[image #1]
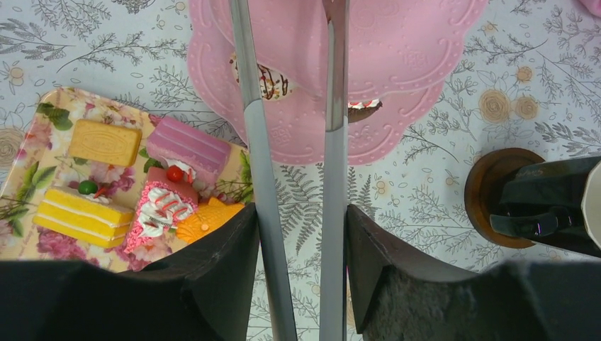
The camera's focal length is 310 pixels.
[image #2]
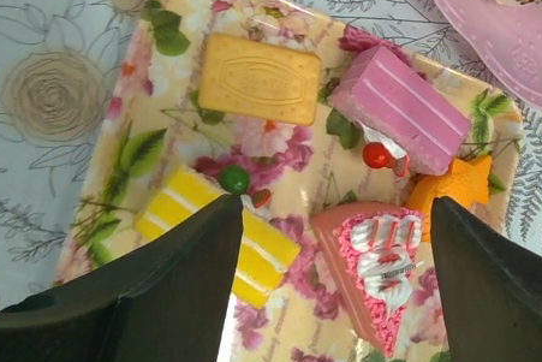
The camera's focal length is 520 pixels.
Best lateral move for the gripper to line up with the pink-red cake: right.
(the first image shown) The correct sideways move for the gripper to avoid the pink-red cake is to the right.
